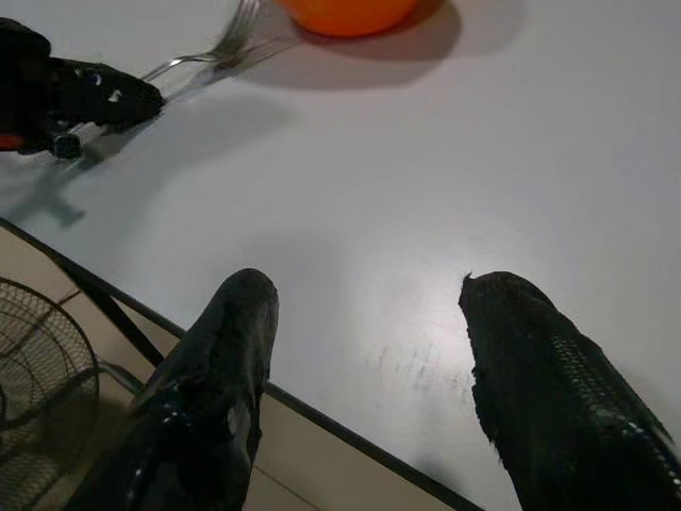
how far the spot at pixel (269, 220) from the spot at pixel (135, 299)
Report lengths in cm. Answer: 6.9 cm
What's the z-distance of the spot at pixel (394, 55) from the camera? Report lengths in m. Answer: 0.290 m
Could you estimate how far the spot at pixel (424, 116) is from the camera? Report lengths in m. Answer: 0.246 m
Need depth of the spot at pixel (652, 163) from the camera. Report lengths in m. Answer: 0.208 m
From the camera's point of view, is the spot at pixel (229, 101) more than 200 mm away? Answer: yes
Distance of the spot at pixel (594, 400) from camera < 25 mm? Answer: no
